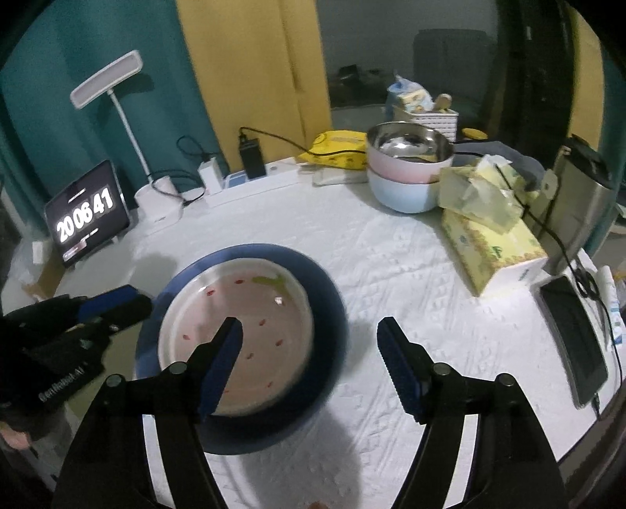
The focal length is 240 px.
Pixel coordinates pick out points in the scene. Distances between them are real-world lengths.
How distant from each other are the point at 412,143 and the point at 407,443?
35.1cm

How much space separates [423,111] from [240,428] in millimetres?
470

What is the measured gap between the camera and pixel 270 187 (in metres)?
0.427

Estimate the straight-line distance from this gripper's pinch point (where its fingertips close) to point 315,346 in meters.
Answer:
0.019

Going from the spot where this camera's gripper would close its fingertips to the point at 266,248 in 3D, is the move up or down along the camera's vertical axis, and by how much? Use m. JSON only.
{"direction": "up", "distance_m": 0.043}

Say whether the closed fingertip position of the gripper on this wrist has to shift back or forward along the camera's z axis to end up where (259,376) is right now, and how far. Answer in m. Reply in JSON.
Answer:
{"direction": "forward", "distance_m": 0.044}

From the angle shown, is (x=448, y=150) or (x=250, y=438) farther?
(x=448, y=150)

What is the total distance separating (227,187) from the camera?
0.420 m

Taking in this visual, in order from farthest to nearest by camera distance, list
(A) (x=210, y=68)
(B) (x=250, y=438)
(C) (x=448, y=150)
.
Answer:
(A) (x=210, y=68), (C) (x=448, y=150), (B) (x=250, y=438)

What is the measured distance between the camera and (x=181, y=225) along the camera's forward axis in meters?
0.408

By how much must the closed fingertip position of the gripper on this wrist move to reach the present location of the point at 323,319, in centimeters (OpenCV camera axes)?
(0.7, 0.4, 1.8)

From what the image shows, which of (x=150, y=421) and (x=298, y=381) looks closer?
(x=298, y=381)

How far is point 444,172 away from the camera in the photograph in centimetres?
22.1

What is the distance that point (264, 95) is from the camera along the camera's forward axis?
35.2cm

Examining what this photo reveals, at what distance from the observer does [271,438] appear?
9.8cm

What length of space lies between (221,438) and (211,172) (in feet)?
1.308

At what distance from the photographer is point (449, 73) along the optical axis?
60.9cm

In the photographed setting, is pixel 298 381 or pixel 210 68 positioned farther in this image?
pixel 210 68

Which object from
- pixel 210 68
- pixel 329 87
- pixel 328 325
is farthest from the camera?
pixel 329 87

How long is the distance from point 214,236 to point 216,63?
0.301m

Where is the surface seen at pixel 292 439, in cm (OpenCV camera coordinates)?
(-1.5, 15.4, 15.9)

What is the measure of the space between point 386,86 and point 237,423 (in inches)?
31.82

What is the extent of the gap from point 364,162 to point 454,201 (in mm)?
188

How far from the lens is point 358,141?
382 mm

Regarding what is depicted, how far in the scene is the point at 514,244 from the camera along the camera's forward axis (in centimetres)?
18.2

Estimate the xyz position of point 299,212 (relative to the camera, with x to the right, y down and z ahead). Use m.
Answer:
(-0.016, -0.068, 0.370)

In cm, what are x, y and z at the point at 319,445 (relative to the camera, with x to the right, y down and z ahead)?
(0.8, 15.5, 15.2)
